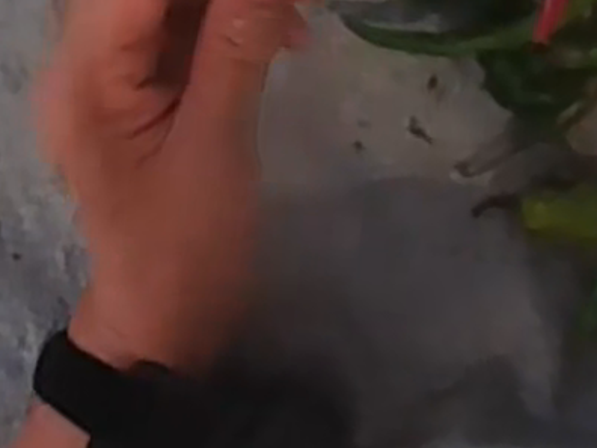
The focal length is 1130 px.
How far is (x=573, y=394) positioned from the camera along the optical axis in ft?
1.28

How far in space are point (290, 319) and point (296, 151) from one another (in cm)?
6.0

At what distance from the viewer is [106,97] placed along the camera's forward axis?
0.30m

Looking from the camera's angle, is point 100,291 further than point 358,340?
No

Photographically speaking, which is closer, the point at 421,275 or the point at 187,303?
the point at 187,303

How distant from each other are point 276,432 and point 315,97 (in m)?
0.12

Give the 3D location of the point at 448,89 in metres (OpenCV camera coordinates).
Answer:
(0.054, -0.048, 0.402)

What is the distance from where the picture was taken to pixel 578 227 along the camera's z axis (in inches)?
14.90

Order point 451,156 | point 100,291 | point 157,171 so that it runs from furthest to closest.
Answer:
point 451,156 > point 100,291 > point 157,171

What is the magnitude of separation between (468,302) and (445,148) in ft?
0.18

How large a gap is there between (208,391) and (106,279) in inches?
2.41

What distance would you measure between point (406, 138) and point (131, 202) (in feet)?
0.42

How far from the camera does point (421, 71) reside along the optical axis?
40.3 cm

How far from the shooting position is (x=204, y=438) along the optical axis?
0.38 metres

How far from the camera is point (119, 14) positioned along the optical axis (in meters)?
0.29

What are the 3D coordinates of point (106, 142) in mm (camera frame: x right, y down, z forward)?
(-52, -22, 306)

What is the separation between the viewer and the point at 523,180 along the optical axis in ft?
1.30

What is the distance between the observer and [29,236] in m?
0.43

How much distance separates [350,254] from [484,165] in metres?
0.06

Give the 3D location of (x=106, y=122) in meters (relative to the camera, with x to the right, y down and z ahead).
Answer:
(-0.051, -0.027, 0.304)

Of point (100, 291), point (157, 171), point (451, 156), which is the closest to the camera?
point (157, 171)

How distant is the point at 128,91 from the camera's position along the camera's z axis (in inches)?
11.97

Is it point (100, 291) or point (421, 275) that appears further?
point (421, 275)
